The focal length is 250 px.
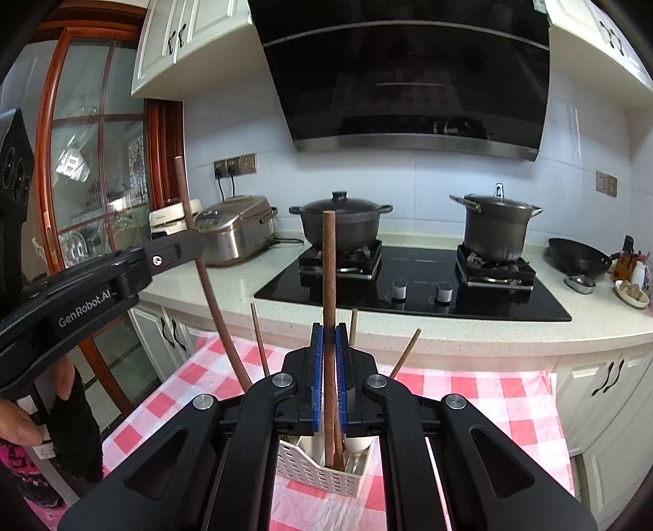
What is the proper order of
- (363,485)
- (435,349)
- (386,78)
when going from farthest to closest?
(386,78), (435,349), (363,485)

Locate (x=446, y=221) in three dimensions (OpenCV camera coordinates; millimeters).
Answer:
(457, -188, 885)

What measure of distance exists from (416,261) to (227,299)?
0.566m

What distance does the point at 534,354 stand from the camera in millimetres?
358

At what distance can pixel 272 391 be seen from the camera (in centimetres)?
7.2

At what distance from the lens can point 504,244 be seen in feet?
1.720

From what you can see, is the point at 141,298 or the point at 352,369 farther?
the point at 141,298

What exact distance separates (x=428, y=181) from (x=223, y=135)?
95.7cm

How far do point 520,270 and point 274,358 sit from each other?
0.661 metres

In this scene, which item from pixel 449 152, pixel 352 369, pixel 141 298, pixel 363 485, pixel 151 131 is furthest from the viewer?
pixel 151 131

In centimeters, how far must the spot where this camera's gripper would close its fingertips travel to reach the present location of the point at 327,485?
25.7

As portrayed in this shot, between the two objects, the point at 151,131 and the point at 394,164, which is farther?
the point at 151,131

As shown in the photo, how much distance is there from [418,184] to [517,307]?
58.8 cm

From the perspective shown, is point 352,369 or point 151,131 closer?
point 352,369

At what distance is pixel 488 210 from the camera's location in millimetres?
520

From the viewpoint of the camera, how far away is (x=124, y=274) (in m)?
0.077

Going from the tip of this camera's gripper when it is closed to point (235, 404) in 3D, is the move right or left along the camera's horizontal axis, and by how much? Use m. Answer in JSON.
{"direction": "left", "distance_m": 0.031}

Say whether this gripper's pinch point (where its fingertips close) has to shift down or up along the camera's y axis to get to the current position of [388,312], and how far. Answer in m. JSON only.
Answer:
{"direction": "down", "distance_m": 0.051}

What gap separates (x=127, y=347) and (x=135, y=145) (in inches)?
57.86

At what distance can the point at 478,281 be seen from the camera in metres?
0.568

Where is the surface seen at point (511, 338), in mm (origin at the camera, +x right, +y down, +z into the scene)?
(349, 130, 376)

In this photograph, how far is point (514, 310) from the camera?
0.452 meters

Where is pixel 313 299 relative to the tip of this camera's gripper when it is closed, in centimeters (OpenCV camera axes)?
(-3.5, 3.1, 44.8)

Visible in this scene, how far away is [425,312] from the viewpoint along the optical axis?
493 millimetres

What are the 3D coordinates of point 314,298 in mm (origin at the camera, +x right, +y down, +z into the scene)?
(-31, 65, 581)

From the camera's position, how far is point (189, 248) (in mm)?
143

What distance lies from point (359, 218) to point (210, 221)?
0.493 metres
